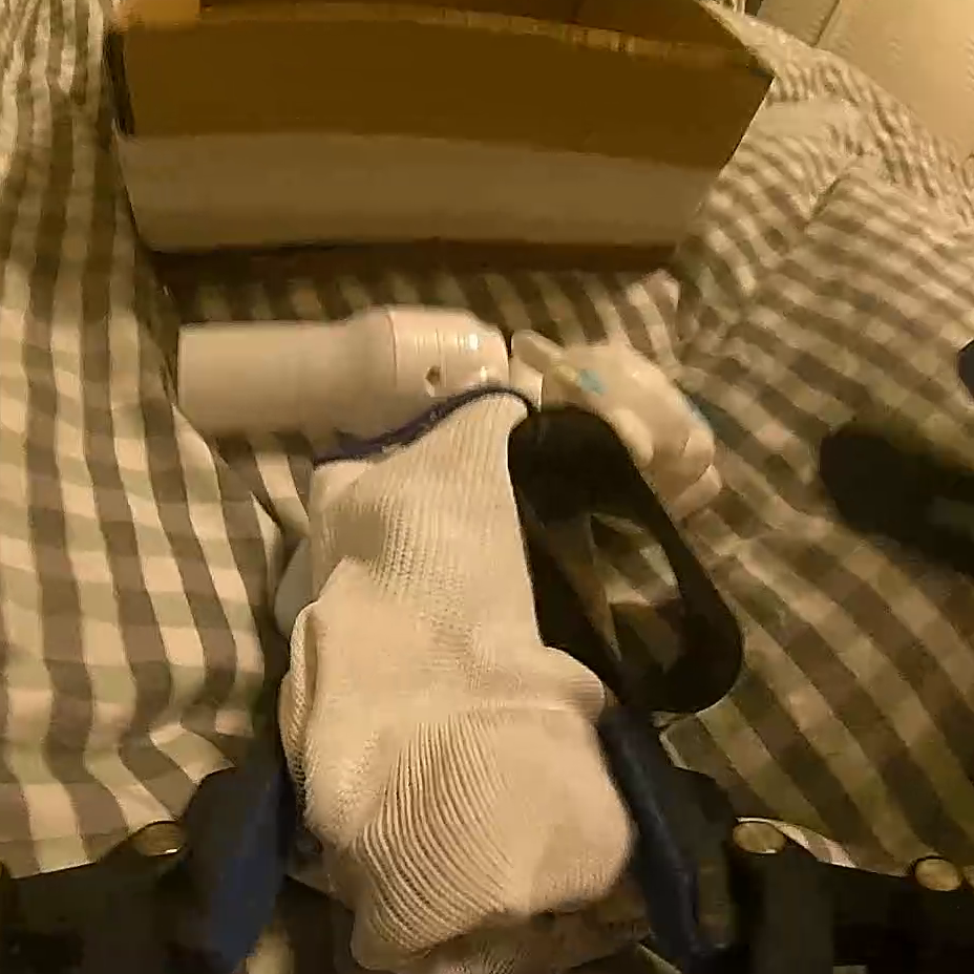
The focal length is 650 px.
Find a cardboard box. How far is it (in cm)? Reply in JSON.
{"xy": [320, 77], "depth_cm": 14.4}
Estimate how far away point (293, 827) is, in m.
0.092
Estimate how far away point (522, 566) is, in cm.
11.9
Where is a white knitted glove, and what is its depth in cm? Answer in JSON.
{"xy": [466, 816], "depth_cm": 8.1}
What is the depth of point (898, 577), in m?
0.138
